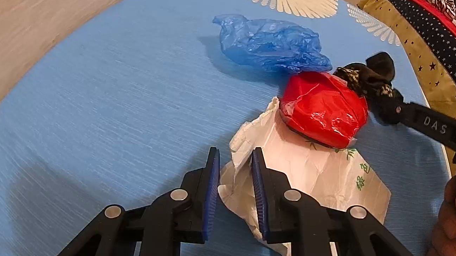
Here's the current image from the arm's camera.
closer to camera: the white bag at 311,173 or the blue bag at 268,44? It looks like the white bag is nearer.
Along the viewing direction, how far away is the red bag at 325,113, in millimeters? Somewhere near 147 mm.
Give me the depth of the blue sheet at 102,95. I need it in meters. Somewhere near 0.144 m.
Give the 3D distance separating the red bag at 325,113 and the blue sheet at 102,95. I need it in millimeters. approx 166 mm
